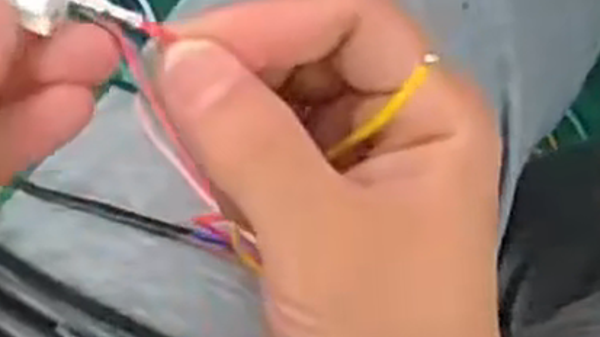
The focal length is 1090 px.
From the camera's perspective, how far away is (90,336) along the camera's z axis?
0.37m

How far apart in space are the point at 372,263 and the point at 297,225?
17 millimetres

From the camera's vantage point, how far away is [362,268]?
0.22m

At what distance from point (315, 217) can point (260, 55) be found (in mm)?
37

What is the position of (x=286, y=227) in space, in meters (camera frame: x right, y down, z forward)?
(-0.003, 0.012, 0.221)

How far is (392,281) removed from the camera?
0.736 ft

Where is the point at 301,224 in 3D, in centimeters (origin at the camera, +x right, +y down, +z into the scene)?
(0.0, 1.1, 22.0)

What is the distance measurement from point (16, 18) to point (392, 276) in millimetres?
92

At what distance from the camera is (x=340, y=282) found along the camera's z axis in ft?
0.73

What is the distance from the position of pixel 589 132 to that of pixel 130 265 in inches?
13.86

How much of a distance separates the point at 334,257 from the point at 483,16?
0.17 meters

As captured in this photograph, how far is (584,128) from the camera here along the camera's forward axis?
0.64 meters

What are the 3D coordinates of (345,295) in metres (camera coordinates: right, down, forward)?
(0.009, 0.026, 0.223)

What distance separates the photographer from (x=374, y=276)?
0.733 feet

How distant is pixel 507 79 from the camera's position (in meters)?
0.38

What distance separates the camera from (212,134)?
21.8 centimetres

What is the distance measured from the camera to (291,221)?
220mm
